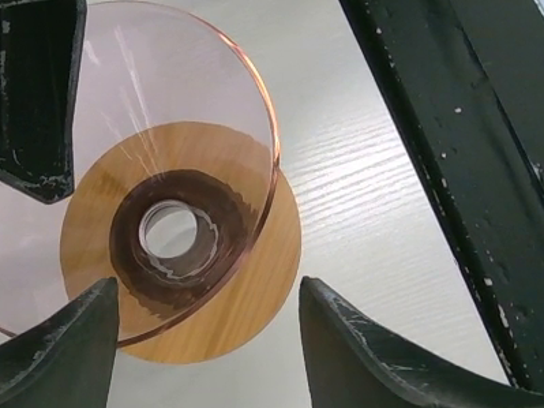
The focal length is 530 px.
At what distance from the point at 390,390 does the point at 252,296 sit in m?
0.172

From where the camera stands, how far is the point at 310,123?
0.426m

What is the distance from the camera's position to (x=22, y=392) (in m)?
0.072

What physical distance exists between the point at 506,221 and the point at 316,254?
0.133m

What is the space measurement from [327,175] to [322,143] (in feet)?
0.086

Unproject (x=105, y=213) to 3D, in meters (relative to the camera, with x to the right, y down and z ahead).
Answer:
(-0.084, 0.005, 0.261)

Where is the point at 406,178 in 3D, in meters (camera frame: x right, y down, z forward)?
(0.099, -0.019, 0.407)

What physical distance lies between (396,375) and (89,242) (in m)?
0.205

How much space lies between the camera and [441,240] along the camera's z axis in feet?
1.285

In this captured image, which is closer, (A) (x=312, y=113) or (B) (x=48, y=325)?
(B) (x=48, y=325)

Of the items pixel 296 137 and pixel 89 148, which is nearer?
pixel 89 148

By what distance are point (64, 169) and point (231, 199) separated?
8.9cm

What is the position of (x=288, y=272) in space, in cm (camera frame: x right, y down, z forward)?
(0.7, 3.2, 25.1)

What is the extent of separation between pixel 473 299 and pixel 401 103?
157 mm

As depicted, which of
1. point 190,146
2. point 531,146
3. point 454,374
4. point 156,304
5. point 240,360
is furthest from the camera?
point 531,146

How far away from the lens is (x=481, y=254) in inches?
15.15

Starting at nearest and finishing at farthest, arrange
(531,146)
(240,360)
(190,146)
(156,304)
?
(156,304) → (190,146) → (240,360) → (531,146)

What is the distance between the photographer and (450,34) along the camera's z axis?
0.438 meters

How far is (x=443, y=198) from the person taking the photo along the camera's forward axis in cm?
40.2

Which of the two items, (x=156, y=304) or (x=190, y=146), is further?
(x=190, y=146)

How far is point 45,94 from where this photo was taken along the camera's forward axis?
16.5 cm

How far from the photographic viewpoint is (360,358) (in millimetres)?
92

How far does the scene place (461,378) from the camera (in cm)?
8.3
